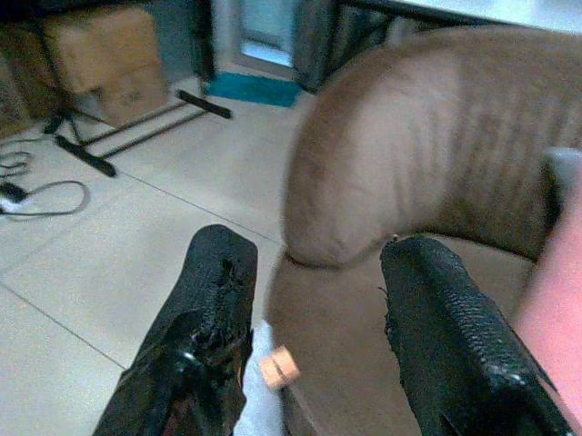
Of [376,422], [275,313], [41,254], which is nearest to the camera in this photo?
[376,422]

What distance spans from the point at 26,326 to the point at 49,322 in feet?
0.167

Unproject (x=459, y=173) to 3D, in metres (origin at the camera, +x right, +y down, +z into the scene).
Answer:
(0.305, -0.075, 0.666)

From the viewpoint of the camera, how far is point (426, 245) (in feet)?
0.285

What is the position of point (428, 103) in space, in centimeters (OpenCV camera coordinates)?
(22.9, -18.8, 61.2)

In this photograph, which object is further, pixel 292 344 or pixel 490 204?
pixel 490 204

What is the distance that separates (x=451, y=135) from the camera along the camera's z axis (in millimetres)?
641

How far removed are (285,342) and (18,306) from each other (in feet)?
2.679

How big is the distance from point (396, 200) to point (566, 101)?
31.9 centimetres

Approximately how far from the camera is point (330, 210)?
557 mm

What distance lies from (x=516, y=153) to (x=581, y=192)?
215mm

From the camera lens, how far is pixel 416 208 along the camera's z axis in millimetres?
688

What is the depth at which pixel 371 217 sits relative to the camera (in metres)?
0.620

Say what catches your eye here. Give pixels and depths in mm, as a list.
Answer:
- small tan tag [279,367]: 522 mm

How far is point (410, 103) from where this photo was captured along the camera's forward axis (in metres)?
0.597

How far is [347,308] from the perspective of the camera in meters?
0.576

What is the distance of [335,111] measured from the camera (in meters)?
0.558

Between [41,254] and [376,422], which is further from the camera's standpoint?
[41,254]
